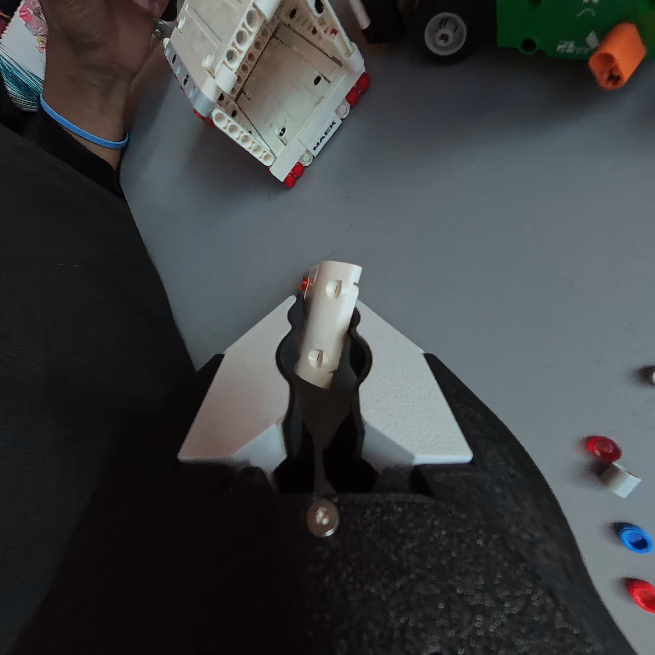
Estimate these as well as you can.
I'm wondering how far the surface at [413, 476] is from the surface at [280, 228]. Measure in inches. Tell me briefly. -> Between the surface at [280, 228] and the surface at [413, 476], the distance is 6.6in.
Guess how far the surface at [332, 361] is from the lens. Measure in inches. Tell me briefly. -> The surface at [332, 361] has a depth from the camera of 4.8in.
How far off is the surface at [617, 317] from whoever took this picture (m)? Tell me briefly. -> The surface at [617, 317] has a depth from the camera of 0.098m.
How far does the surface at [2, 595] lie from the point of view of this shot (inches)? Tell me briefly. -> Looking through the camera, the surface at [2, 595] is about 4.5in away.
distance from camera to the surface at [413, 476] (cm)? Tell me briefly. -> The surface at [413, 476] sits 6.4cm from the camera.
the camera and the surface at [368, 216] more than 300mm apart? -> no
